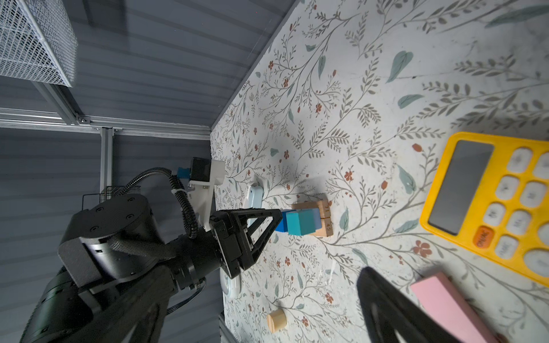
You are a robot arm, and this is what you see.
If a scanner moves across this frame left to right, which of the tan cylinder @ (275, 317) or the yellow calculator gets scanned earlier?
The tan cylinder
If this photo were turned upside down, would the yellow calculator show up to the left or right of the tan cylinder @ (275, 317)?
Left
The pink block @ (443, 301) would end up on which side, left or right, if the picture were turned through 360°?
Right
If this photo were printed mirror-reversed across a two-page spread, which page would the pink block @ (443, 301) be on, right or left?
Left
